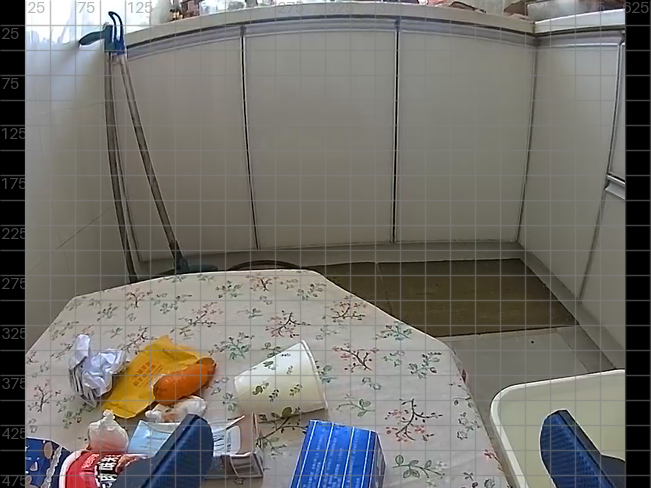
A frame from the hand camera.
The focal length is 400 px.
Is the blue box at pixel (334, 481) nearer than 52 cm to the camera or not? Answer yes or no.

Yes

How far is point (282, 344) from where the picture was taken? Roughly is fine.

About 46 cm.

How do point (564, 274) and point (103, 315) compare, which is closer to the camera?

Point (103, 315), it seems.

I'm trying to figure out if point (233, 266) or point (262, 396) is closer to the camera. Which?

Point (262, 396) is closer.

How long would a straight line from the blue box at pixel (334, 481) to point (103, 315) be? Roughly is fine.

It's about 46 cm.

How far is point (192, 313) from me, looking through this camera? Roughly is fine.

About 53 cm from the camera.

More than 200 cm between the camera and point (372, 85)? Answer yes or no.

No

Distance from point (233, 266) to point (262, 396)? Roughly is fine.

Estimated: 89 cm.

